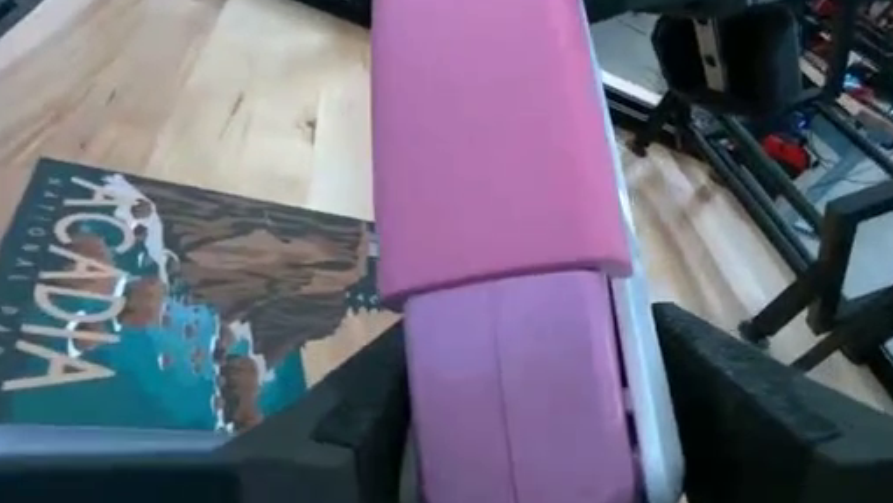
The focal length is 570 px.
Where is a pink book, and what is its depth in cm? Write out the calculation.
Pixel: (484, 134)
Edges: (378, 243), (628, 214)
Size in pixels = √((628 - 378)² + (243 - 214)²) = 252 px
Physical size ≈ 3.4 cm
Depth = focal length × physical size / size in pixels = 570 × 3.4 / 252 = 7.7 cm
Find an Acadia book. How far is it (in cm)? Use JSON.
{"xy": [125, 304], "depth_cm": 25.2}
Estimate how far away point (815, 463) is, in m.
0.055
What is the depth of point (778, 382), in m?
0.073
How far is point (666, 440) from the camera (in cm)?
6.9
